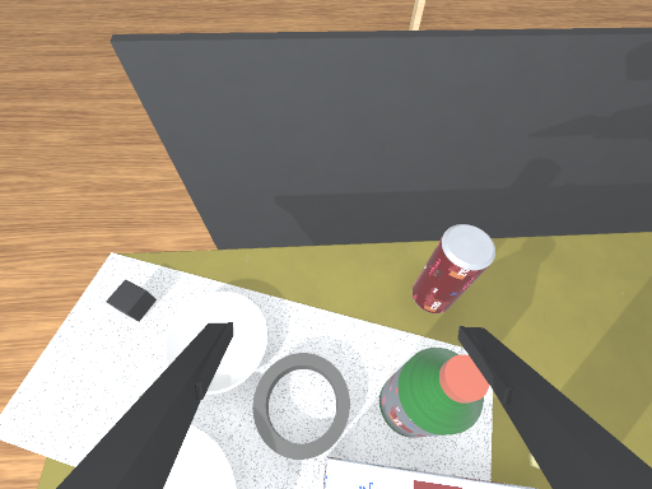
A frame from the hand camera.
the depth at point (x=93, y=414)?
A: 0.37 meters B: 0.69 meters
A
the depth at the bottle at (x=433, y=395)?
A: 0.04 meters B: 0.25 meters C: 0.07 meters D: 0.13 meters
B
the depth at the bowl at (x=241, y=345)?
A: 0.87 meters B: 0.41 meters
B
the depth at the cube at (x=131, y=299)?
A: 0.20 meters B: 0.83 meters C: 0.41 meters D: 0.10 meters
C
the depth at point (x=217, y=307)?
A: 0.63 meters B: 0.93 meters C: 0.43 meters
C
